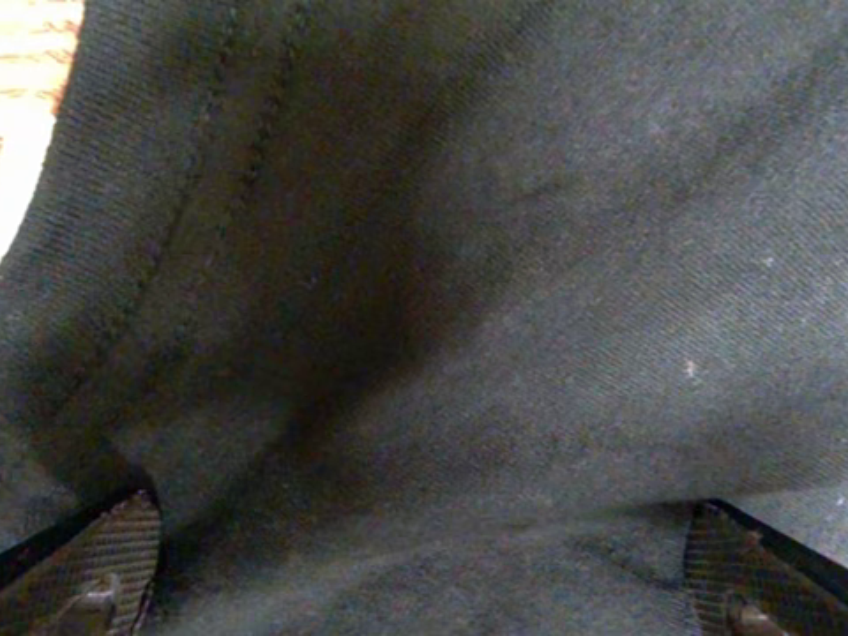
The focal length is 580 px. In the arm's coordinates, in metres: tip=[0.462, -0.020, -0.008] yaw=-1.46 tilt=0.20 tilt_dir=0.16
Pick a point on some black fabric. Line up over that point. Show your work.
Black fabric: at (481, 276)
Spot straight below the gripper: (420, 519)
Error right in the image ≈ 0.009 m
Error up in the image ≈ 0.041 m
Image right, in the arm's axes = (cos(yaw), sin(yaw)) = (cos(-1.46), sin(-1.46)) = (0.111, -0.994)
Image up, in the arm's axes = (-sin(yaw), cos(yaw)) = (0.994, 0.111)
Move = error right × image right + error up × image up = 0.009 × (0.111, -0.994) + 0.041 × (0.994, 0.111) = (0.042, -0.004) m
Target = tip + move = (0.462, -0.020) + (0.042, -0.004) = (0.504, -0.024) m
Distance to move = √(0.042² + (-0.004)²) = 0.042 m
Lined up before moving (within 0.02 m)? 0.042 ≥ 0.02, so no
